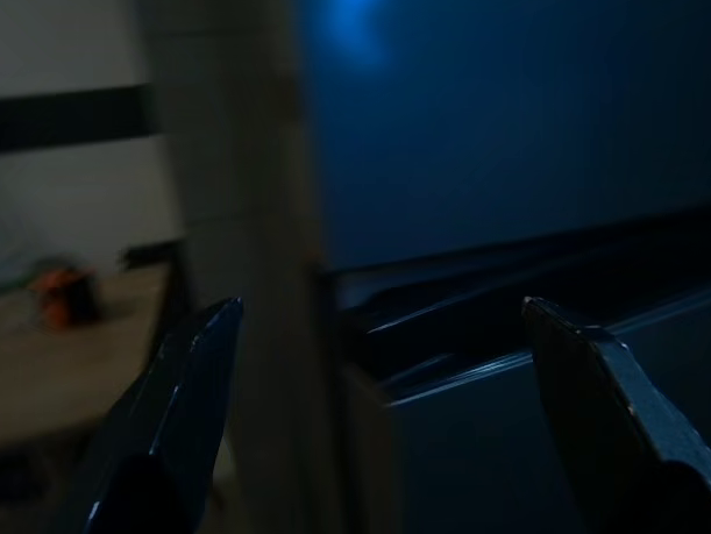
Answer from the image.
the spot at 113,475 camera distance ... 6 centimetres
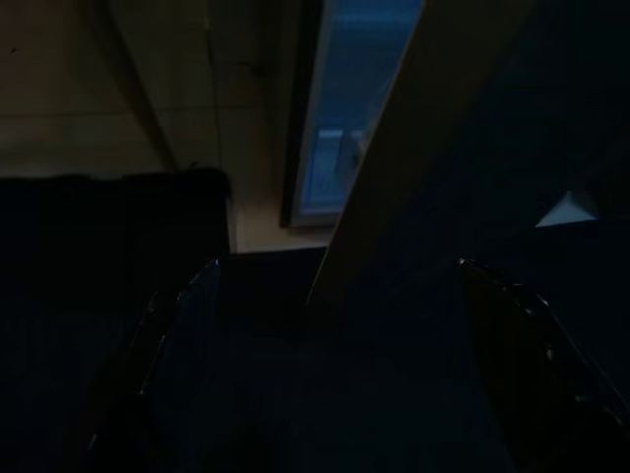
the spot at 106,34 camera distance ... 54 centimetres
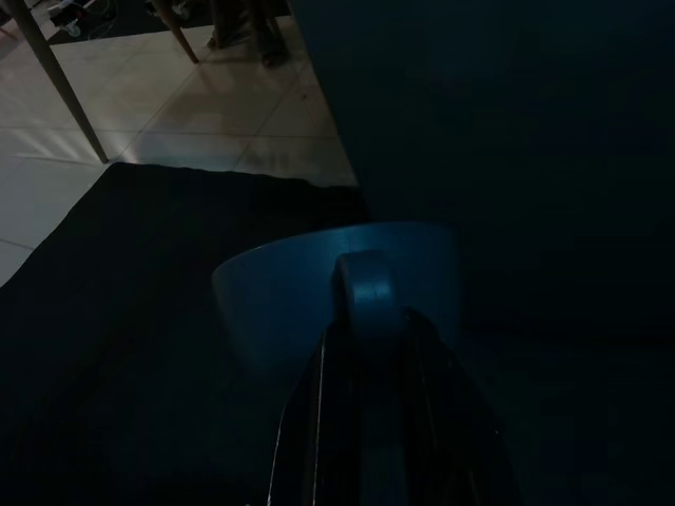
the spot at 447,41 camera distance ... 37 centimetres
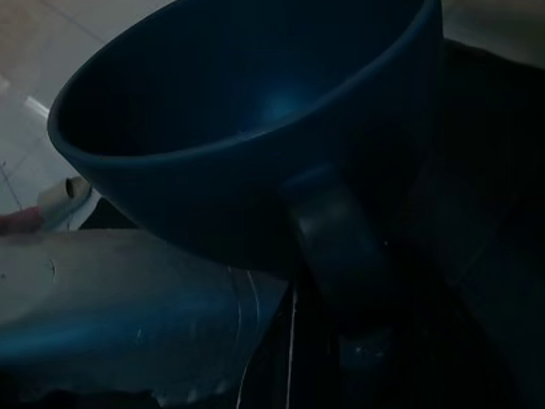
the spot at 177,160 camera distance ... 8 centimetres
